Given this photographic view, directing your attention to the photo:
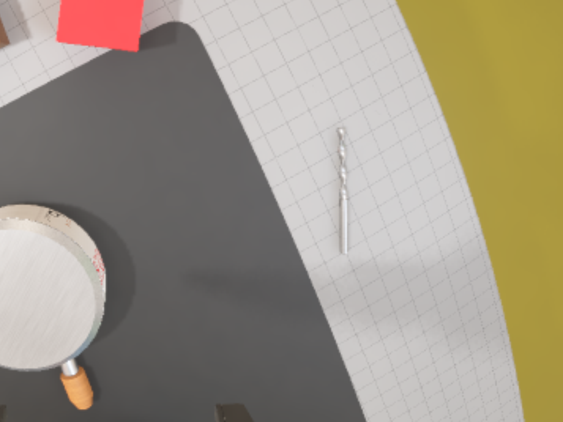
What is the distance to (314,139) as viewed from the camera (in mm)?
302

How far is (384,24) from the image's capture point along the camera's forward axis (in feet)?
0.972

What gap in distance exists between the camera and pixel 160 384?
1.043ft

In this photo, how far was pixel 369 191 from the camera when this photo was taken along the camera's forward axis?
1.049 feet

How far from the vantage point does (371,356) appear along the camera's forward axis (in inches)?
13.90

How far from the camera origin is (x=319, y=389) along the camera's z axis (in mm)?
349

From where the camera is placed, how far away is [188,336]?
313 millimetres
